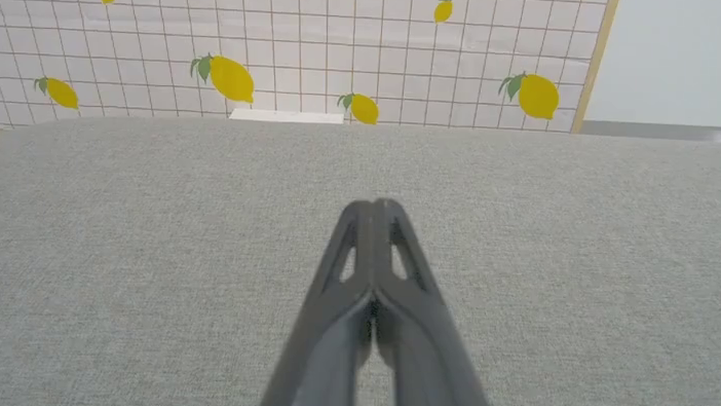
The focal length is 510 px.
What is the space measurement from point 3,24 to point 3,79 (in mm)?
113

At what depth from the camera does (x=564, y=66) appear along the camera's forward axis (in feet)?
3.02

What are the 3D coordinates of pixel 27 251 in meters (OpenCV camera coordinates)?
(-0.196, 0.028, 0.291)

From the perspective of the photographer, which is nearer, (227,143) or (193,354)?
(193,354)

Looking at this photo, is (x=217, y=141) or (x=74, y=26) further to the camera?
(x=74, y=26)

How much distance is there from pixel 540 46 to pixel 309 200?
2.382 ft

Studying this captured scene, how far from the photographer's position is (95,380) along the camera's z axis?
0.728 feet

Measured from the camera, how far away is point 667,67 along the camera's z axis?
109.9cm

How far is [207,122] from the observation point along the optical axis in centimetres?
45.2

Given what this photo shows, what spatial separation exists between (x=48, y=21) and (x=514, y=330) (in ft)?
3.17

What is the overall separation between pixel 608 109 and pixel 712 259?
96.0 cm

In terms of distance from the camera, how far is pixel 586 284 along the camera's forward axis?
279mm

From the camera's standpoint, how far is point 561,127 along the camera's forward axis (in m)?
1.00

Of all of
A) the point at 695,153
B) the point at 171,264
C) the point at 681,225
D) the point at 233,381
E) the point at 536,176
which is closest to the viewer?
the point at 233,381

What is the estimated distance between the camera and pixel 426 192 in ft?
1.15

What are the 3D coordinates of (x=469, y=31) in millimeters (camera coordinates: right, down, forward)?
(195, -308, 881)

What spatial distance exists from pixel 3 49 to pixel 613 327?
1074mm

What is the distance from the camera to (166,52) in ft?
2.96

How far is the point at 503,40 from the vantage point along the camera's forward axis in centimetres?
89.3

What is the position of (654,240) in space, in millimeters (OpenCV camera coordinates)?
(185, 23, 315)

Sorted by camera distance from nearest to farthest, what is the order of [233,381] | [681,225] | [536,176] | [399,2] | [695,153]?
1. [233,381]
2. [681,225]
3. [536,176]
4. [695,153]
5. [399,2]

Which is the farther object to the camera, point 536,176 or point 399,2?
point 399,2

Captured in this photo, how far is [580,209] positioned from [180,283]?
0.26 m
